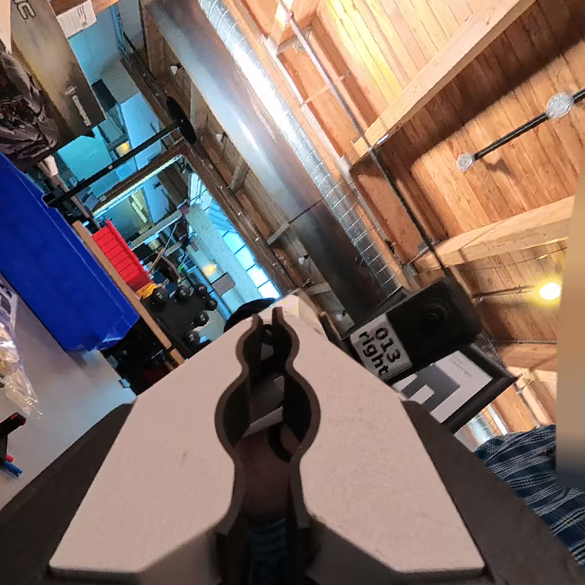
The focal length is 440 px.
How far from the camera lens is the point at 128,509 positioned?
6.6 cm

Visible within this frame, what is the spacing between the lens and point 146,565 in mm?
57

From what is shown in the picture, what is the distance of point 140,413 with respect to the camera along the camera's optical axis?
0.286ft

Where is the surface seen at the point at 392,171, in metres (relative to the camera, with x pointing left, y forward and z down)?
(-0.951, 4.595, -1.087)

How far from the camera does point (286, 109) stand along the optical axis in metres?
4.109

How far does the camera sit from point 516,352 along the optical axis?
14.510 ft

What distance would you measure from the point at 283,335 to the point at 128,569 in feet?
0.244

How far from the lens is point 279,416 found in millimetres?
194

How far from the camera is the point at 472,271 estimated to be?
442.1 centimetres

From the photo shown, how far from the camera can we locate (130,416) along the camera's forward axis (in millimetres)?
87

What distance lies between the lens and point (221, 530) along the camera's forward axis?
6.3 centimetres

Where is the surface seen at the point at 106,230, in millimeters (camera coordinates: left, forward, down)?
(785, 1896, -235)

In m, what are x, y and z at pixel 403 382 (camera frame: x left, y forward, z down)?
(-0.185, 0.738, 0.160)
